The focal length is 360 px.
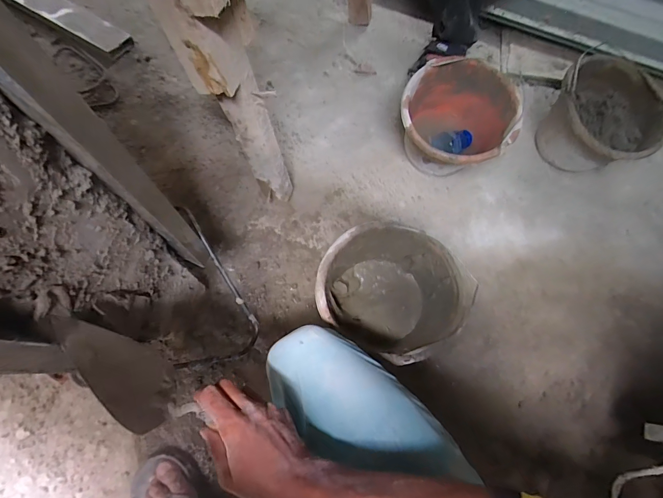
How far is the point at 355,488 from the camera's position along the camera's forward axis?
0.33 m

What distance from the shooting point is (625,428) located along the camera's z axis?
0.65 m

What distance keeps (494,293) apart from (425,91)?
0.45 m

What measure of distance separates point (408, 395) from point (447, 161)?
430mm

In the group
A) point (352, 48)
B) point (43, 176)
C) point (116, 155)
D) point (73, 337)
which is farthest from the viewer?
point (352, 48)

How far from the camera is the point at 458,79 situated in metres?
0.77

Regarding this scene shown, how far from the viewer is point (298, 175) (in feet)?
2.62

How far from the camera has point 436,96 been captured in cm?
82.7

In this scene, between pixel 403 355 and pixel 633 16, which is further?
pixel 633 16

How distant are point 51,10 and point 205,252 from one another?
810mm

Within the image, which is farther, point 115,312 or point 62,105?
point 115,312

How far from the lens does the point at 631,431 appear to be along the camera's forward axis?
2.093 feet

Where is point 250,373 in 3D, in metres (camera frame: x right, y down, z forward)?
(-0.154, 0.236, 0.684)

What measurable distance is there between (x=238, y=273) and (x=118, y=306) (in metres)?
0.32

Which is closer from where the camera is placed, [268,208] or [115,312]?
[115,312]

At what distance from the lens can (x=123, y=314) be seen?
16.78 inches

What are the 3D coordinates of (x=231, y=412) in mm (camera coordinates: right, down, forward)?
(-97, 159, 350)

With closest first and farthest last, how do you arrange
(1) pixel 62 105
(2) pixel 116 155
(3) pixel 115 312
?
(1) pixel 62 105 → (2) pixel 116 155 → (3) pixel 115 312

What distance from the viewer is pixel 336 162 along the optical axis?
2.712 ft

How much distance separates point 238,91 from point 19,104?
32.0 centimetres

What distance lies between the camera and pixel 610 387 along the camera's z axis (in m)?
0.70

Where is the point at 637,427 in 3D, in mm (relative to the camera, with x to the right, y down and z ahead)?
(539, 315, 634)

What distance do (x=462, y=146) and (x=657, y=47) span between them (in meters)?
0.52
